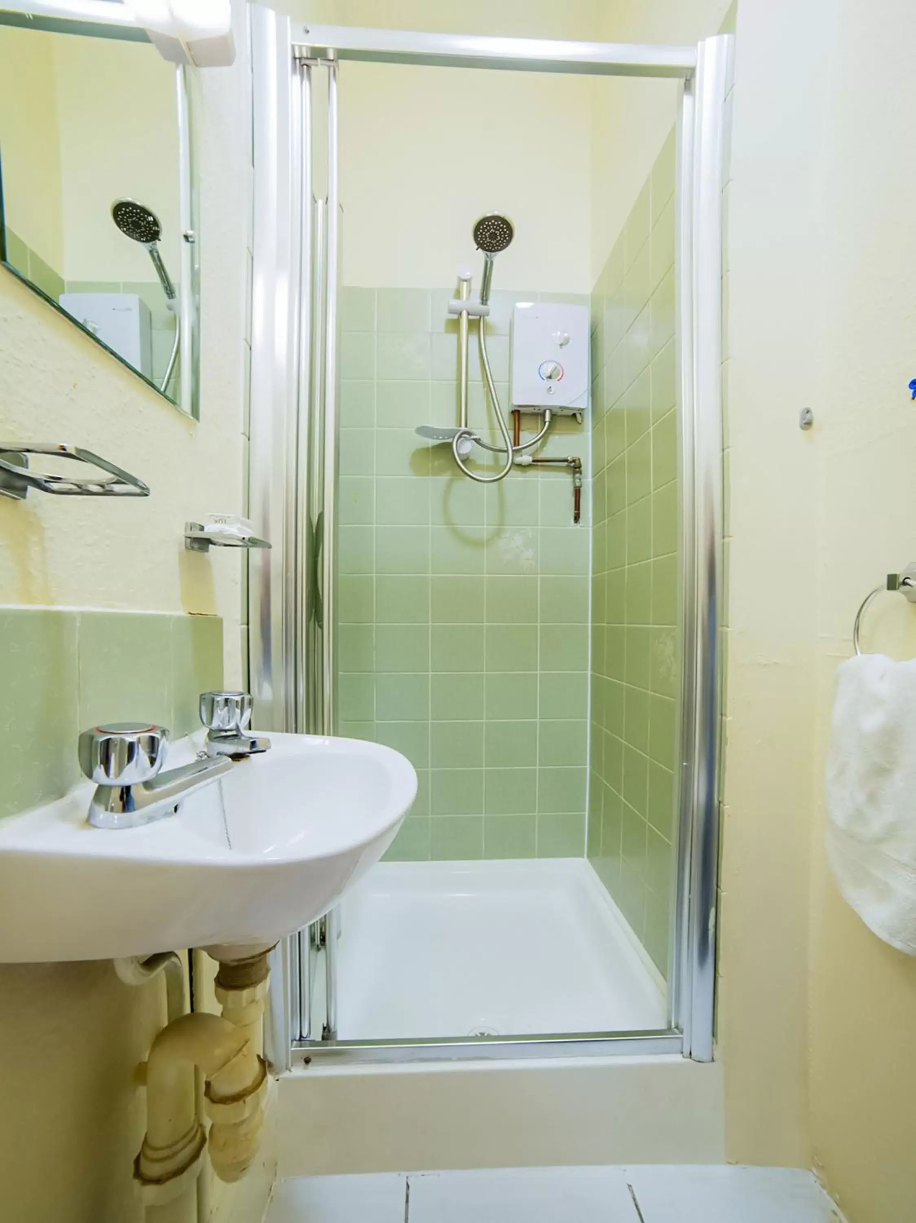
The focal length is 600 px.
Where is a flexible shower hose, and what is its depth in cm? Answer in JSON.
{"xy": [499, 421], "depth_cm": 162.4}
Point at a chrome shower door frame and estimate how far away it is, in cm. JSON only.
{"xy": [314, 476], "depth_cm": 103.3}
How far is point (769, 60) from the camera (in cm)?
96.9
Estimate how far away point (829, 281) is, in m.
0.957
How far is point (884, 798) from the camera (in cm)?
79.9
